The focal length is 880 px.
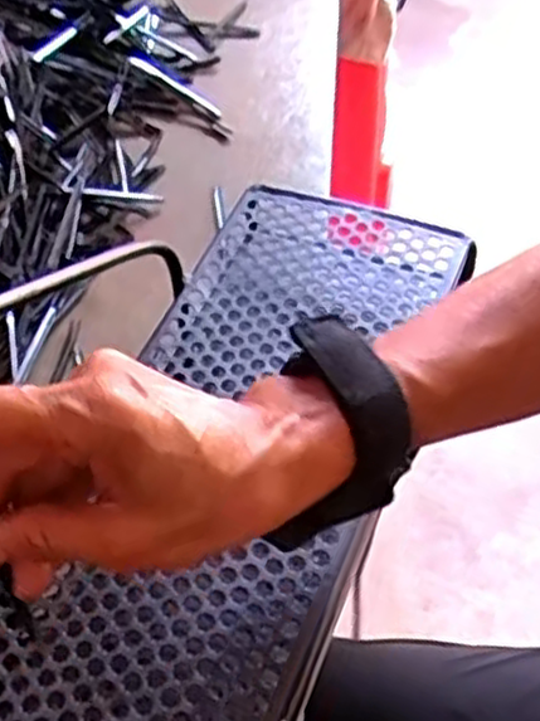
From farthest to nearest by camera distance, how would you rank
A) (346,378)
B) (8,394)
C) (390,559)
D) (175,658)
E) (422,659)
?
(390,559)
(422,659)
(175,658)
(346,378)
(8,394)

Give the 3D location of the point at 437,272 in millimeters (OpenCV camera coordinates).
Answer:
(96, -50, 509)

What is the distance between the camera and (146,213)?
638 mm

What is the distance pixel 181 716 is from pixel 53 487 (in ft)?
0.392

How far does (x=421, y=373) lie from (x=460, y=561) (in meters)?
0.836

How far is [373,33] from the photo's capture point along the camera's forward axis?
1108 mm

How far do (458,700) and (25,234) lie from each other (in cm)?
41.2

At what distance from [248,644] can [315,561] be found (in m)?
0.048

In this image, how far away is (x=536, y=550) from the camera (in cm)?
110.0

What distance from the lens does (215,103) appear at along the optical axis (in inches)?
28.81

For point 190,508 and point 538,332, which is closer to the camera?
point 190,508

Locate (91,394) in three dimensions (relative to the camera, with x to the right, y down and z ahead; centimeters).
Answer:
(-5.4, 1.0, 26.4)

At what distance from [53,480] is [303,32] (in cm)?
61.2

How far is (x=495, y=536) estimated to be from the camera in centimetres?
110.7

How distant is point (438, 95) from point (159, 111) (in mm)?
1126

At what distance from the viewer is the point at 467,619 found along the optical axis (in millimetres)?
1054

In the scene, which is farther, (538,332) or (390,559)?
(390,559)

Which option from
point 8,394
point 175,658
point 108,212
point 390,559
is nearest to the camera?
point 8,394

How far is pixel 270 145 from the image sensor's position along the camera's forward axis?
2.303ft

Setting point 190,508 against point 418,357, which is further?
point 418,357

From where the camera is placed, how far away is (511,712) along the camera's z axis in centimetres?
48.0

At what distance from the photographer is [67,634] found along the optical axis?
37.9cm

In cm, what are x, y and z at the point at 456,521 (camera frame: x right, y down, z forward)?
(23.5, 20.4, 111.2)
